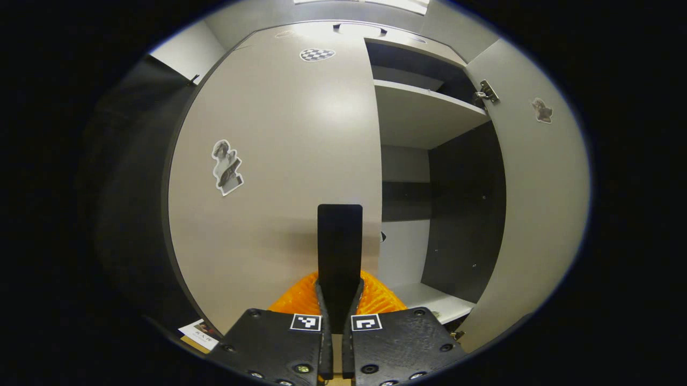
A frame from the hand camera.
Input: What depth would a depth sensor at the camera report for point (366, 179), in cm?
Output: 14.5cm
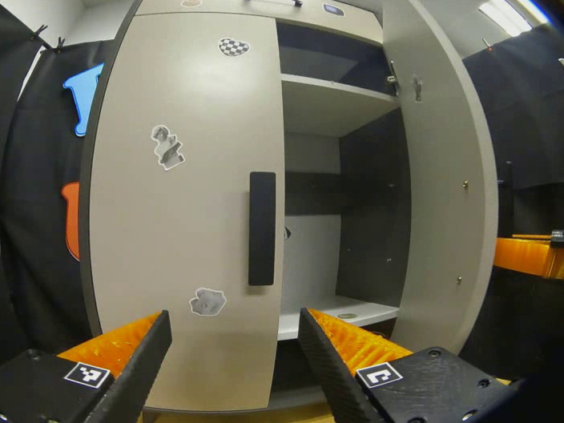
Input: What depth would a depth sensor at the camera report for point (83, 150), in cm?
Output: 22.9cm
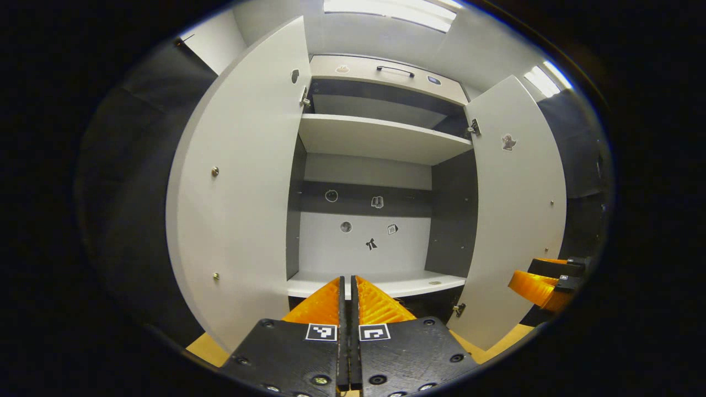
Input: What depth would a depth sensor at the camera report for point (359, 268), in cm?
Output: 56.7cm
